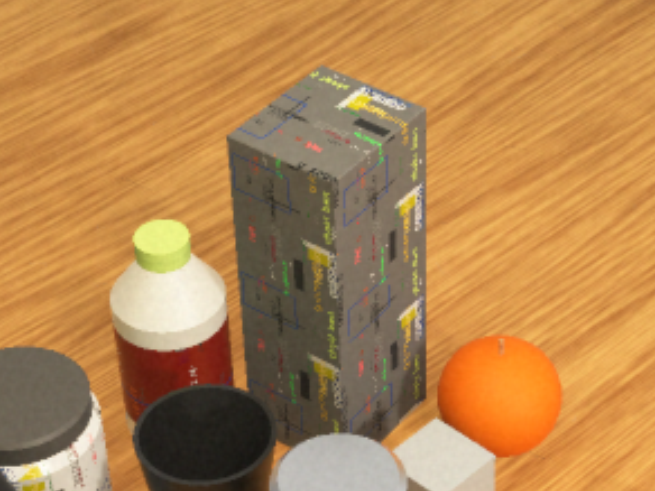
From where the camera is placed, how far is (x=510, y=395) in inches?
42.32

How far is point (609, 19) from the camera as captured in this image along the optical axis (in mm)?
1463

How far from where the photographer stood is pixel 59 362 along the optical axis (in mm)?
999

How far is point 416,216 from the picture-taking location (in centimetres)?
106.0

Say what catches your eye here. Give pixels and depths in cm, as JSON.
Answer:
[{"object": "jar", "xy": [50, 467], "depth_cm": 96.7}, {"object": "block", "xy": [445, 483], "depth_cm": 104.3}, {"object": "box", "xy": [333, 256], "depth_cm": 100.8}]

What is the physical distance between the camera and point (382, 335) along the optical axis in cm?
108.0

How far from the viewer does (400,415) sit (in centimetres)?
113.6

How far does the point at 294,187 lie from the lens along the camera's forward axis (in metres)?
0.998
